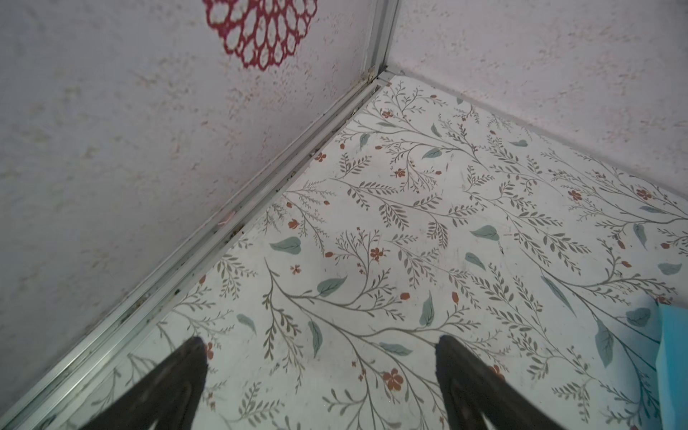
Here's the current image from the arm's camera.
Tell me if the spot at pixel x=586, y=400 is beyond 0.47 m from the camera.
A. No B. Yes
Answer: A.
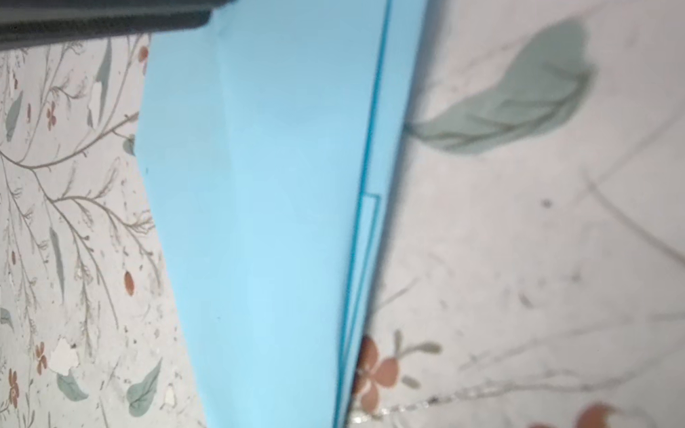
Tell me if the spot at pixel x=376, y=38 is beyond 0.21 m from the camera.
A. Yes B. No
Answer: B.
